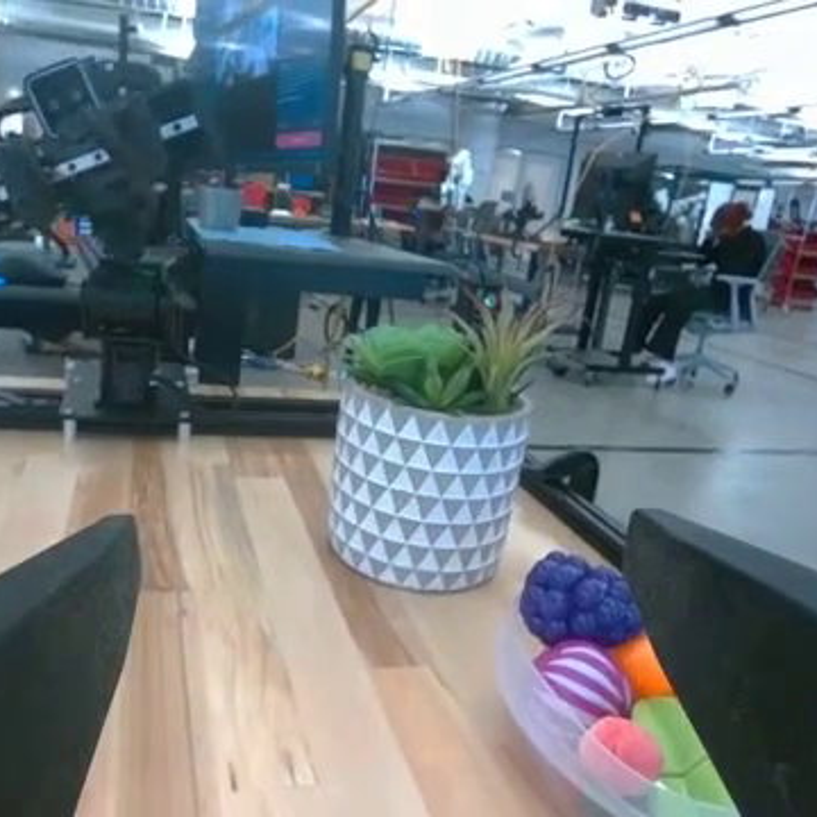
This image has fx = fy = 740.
Exceeds 0.3 metres in width: the plant pot @ [427, 464]? (Y/N)
Answer:
N
Camera-to-plant pot @ [427, 464] range (m)? No need to be exact.
Answer:
I'd say 0.46 metres.
